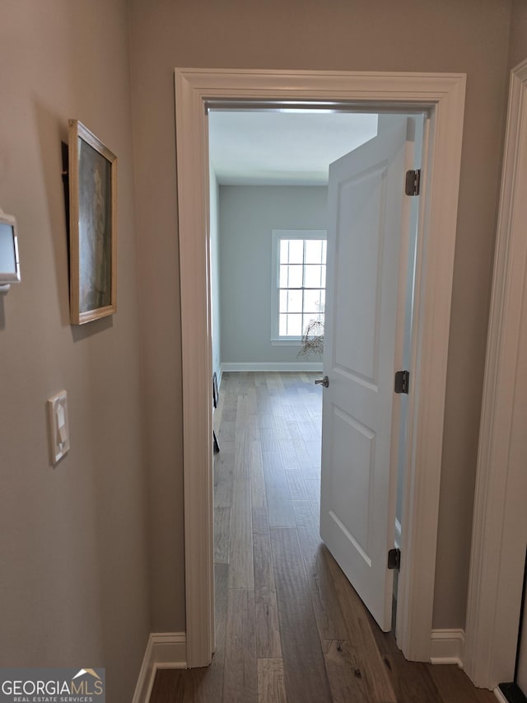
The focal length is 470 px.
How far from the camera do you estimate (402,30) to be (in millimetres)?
1547

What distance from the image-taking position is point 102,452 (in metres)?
1.24

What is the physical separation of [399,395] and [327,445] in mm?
783

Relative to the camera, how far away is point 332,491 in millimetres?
2514

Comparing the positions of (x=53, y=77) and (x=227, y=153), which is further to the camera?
(x=227, y=153)

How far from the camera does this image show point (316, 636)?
2.00 metres

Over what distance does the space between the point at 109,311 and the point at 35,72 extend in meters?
0.57

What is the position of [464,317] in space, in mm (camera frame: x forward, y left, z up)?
(1713, -728, 123)

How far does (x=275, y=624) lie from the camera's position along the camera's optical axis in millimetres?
2072

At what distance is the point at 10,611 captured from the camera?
28.4 inches

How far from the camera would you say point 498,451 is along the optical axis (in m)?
1.67

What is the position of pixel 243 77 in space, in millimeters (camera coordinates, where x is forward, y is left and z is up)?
(1535, 66, 892)

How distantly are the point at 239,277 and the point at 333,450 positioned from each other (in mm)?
4966

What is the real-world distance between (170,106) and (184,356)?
0.83 m

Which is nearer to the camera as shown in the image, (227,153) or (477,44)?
(477,44)

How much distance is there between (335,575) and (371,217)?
1.76 meters

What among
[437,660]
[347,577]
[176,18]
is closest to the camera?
[176,18]

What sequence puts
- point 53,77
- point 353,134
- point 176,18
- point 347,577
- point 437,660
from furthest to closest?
point 353,134, point 347,577, point 437,660, point 176,18, point 53,77

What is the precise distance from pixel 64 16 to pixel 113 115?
0.36 metres

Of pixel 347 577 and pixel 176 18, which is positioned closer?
pixel 176 18

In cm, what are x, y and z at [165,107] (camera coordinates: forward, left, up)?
(156, 32, 80)

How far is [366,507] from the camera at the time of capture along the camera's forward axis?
2127mm

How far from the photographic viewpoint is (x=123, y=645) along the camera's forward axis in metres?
1.44
